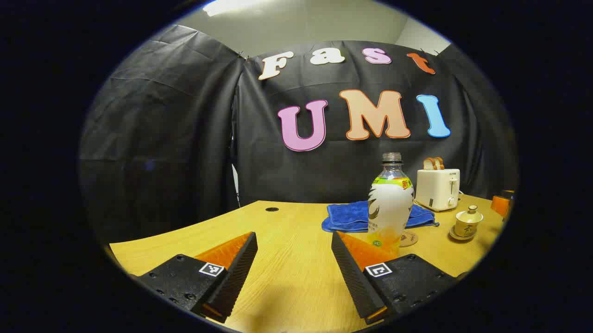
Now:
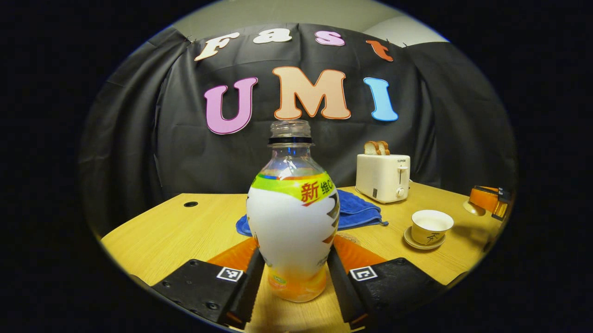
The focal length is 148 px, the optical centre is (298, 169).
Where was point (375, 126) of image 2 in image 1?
[431, 142]
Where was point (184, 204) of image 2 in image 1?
[266, 209]
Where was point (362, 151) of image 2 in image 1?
[421, 166]
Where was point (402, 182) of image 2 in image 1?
[453, 192]
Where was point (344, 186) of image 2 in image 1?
hidden
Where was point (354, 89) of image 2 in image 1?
[410, 108]
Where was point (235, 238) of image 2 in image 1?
[322, 234]
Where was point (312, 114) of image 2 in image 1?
[378, 134]
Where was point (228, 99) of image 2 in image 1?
[301, 119]
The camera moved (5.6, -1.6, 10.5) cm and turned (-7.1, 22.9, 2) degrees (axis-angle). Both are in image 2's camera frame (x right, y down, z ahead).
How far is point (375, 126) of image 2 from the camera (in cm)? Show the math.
Match in image 1: (431, 142)
Lens distortion: too large to triangulate
Estimated depth: about 73.1 cm
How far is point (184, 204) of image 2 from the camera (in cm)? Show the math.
Match in image 1: (266, 209)
Lens distortion: too large to triangulate
Estimated depth: about 41.6 cm
